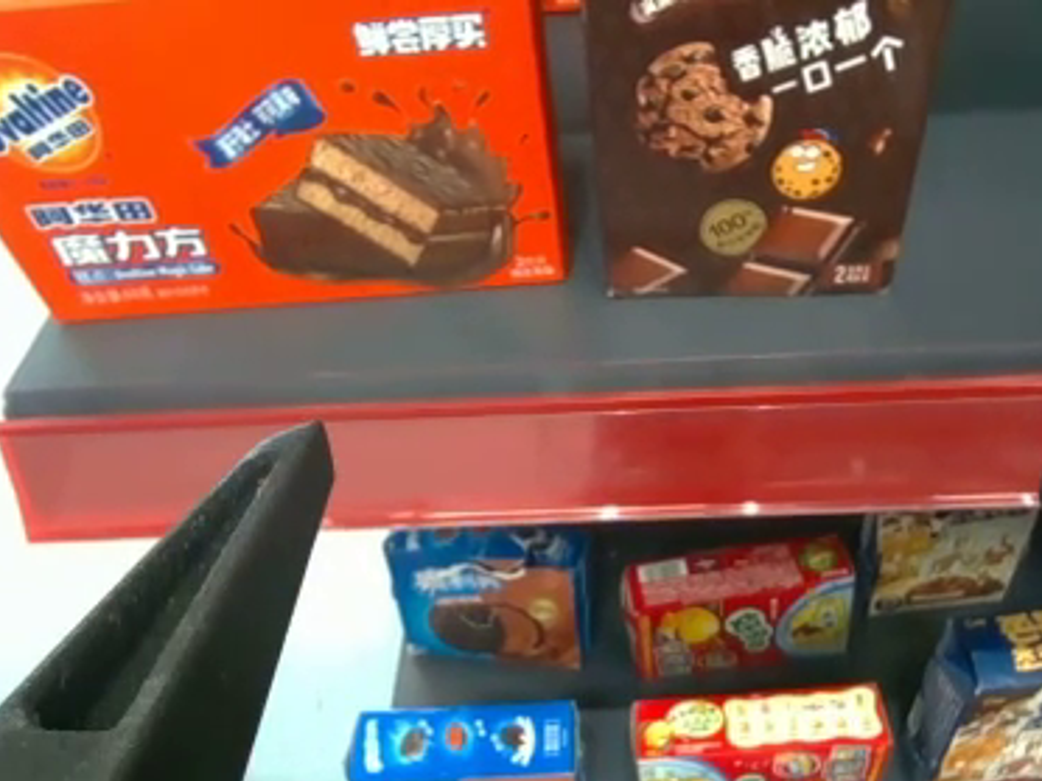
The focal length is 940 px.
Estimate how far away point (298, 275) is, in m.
0.286
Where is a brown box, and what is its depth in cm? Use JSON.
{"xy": [760, 96], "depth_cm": 23.2}
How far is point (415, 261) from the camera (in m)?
0.284
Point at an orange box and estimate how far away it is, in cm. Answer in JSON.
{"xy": [267, 152], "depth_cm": 25.7}
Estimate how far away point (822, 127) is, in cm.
23.8
